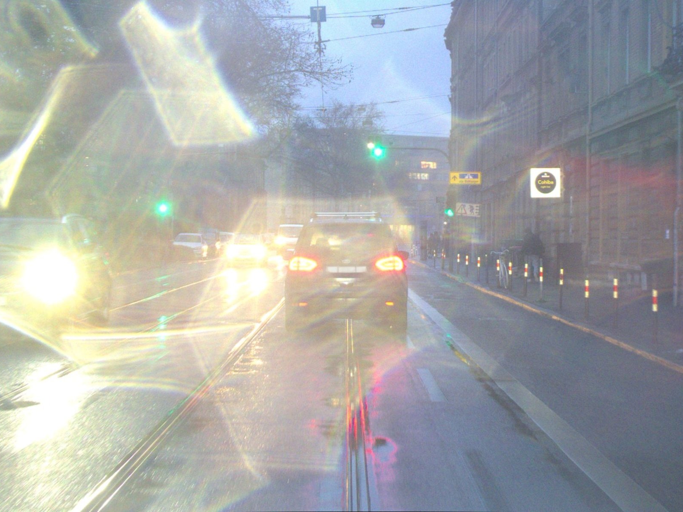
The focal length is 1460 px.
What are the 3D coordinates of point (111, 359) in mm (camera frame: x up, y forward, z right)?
(-1365, 19574, -3068)

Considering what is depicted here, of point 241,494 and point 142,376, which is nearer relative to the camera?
point 241,494

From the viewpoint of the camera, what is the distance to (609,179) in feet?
130

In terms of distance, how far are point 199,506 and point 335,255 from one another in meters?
13.1

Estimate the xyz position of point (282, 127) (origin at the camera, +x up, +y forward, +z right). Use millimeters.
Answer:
(2463, 28310, -1138)

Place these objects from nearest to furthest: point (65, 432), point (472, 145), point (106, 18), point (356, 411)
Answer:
point (65, 432) < point (356, 411) < point (106, 18) < point (472, 145)

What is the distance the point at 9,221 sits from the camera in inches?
763

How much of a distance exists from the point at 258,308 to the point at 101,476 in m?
12.0

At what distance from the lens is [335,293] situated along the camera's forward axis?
20.9m

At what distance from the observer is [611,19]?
3950cm

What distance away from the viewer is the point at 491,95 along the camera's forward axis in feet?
201

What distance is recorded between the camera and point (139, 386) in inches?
558

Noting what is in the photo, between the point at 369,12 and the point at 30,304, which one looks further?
the point at 369,12

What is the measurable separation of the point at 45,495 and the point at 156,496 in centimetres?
62

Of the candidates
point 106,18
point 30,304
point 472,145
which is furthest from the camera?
point 472,145

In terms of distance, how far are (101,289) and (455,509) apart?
40.2ft

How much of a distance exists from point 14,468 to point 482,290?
5322 centimetres

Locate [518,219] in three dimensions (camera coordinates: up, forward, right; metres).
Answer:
(1.52, 61.54, 7.48)

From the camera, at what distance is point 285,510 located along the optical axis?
797cm

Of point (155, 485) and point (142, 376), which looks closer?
point (155, 485)

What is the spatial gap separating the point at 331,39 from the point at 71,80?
1199 centimetres

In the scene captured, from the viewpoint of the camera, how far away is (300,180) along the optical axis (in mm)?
28417

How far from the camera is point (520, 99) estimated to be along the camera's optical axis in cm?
6113
